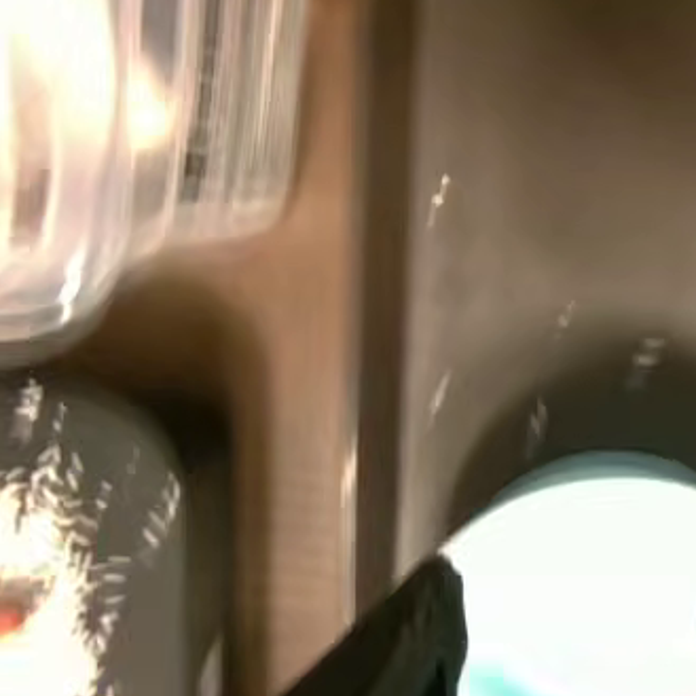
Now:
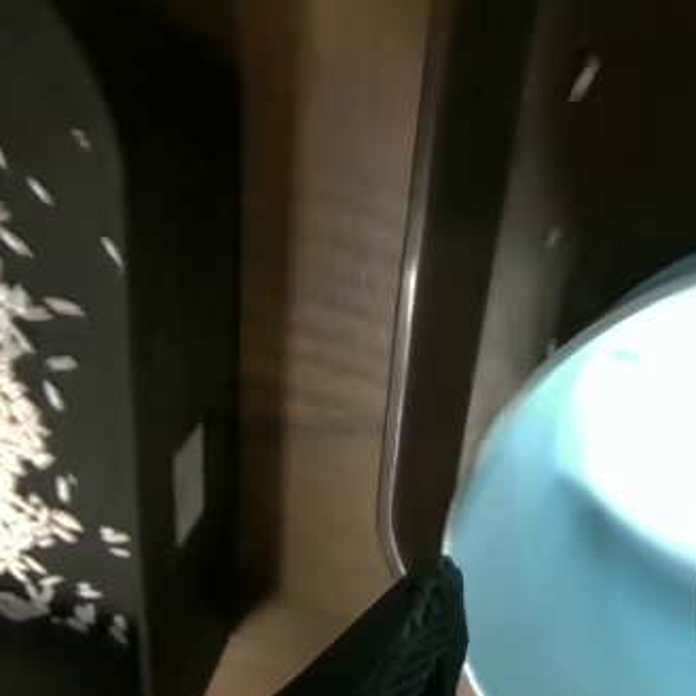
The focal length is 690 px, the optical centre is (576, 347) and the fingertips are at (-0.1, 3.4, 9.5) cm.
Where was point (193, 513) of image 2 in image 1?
out of view
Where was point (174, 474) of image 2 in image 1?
[201, 680]
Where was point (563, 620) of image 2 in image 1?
out of view
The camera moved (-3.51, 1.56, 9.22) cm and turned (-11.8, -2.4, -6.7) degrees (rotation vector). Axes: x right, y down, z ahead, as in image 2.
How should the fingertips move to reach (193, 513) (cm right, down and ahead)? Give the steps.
Same point in image 1: out of view, so can't triangulate
Estimated depth ≈ 14.2 cm
Right of the camera = (x − centre x) × depth / focal length = (193 − 576) × 14.2 / 690 = -7.9 cm
Down from the camera = (y − centre y) × depth / focal length = (513 − 347) × 14.2 / 690 = 3.4 cm
Offset = (right, down, depth) − fingertips = (-7.9, 3.4, 14.2) − (-0.1, 3.4, 9.5) = (-7.8, 0.0, 4.7) cm
Is that point where the fingertips would close? no
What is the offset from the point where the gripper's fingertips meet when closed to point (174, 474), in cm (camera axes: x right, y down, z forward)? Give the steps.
Same point in image 1: (201, 680)
Lens distortion: too large to triangulate
Estimated depth ≈ 13.0 cm
Right of the camera = (x − centre x) × depth / focal length = (174 − 576) × 13.0 / 690 = -7.6 cm
Down from the camera = (y − centre y) × depth / focal length = (474 − 347) × 13.0 / 690 = 2.4 cm
Offset = (right, down, depth) − fingertips = (-7.6, 2.4, 13.0) − (-0.1, 3.4, 9.5) = (-7.5, -1.0, 3.5) cm
Is that point where the fingertips would close? no
